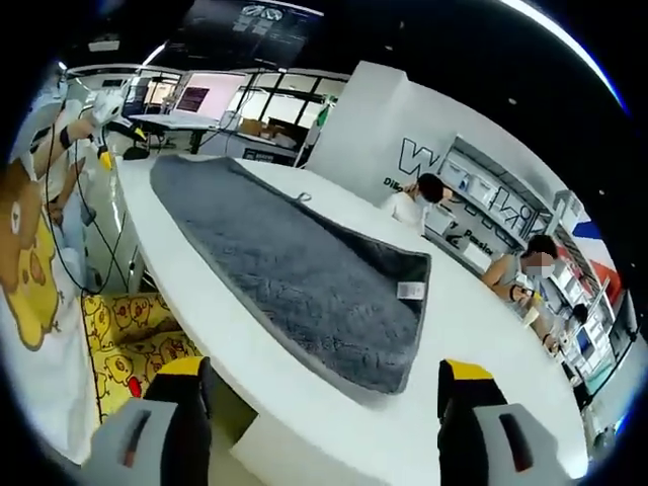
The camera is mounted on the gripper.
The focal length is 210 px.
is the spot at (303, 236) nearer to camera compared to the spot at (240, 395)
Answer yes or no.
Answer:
no
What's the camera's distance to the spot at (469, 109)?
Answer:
205.4 centimeters
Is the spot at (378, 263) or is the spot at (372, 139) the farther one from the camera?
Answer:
the spot at (372, 139)
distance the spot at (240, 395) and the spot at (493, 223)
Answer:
351.5 centimeters
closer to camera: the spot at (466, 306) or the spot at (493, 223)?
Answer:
the spot at (466, 306)
